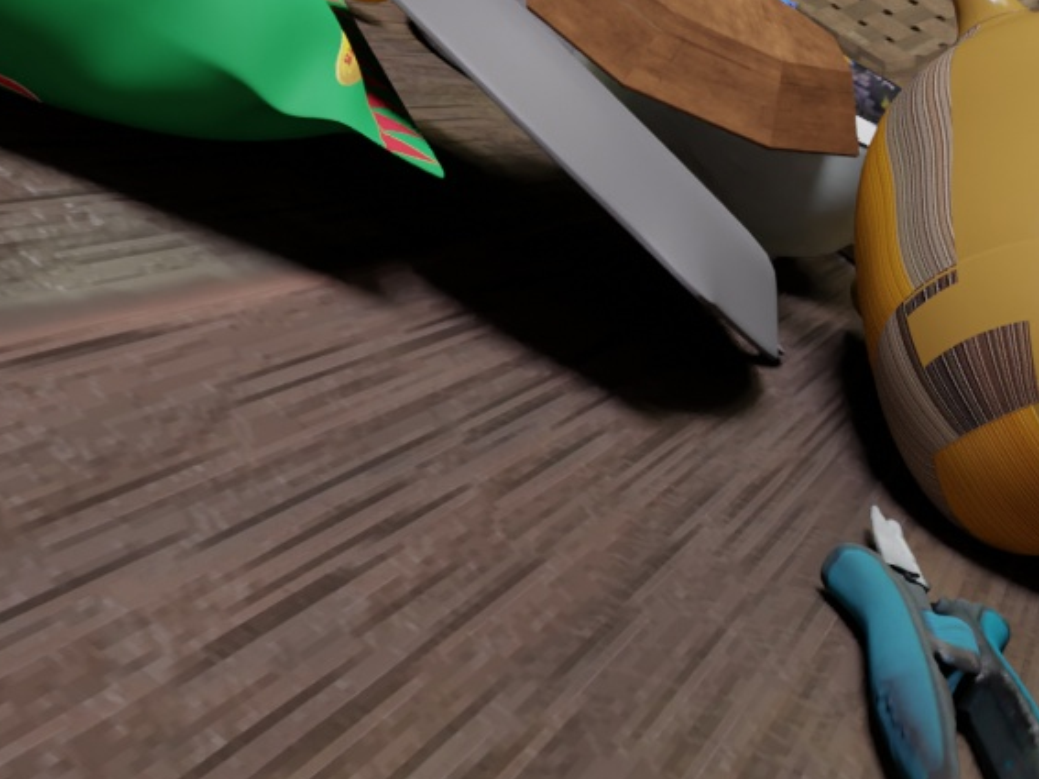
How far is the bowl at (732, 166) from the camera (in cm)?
68.8
